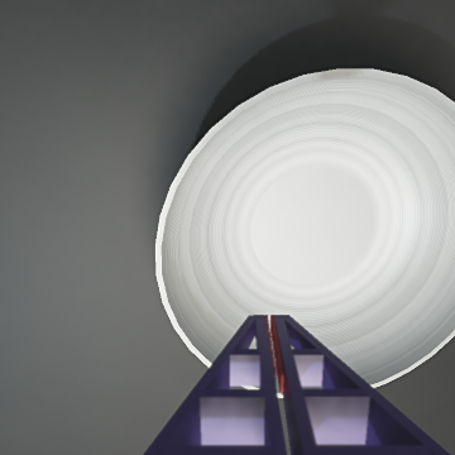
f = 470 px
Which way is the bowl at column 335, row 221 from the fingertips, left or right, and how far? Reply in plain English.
Best guess: 0.054 m to the right.
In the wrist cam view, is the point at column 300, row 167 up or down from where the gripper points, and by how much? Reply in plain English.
Estimate: 0.014 m up.
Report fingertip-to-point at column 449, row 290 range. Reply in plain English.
The fingertips are 0.196 m from the point at column 449, row 290.
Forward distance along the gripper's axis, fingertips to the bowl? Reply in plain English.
Roughly 0.159 m.
